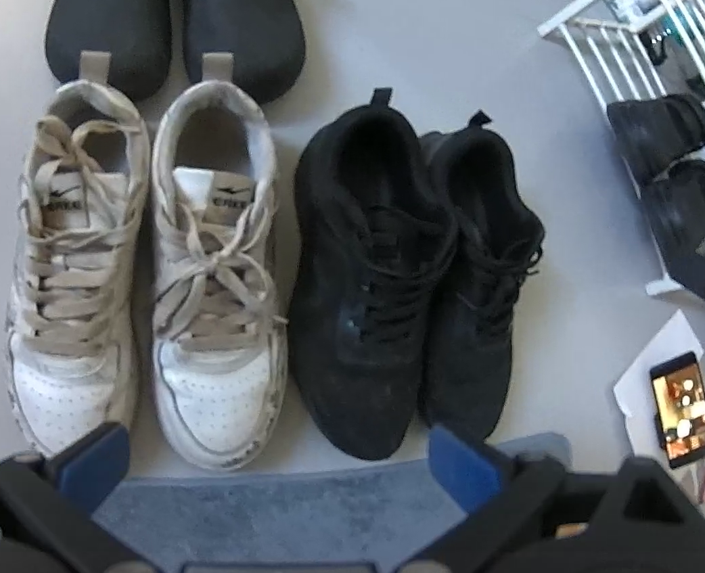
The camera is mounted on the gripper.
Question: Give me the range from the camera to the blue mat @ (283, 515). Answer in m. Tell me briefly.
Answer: It's roughly 0.399m from the lens.

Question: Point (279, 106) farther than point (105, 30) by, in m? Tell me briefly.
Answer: 0.122m farther.

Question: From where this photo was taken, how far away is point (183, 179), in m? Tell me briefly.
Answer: I'd say 0.319m.

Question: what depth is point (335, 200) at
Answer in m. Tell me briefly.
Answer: Depth: 0.367m.

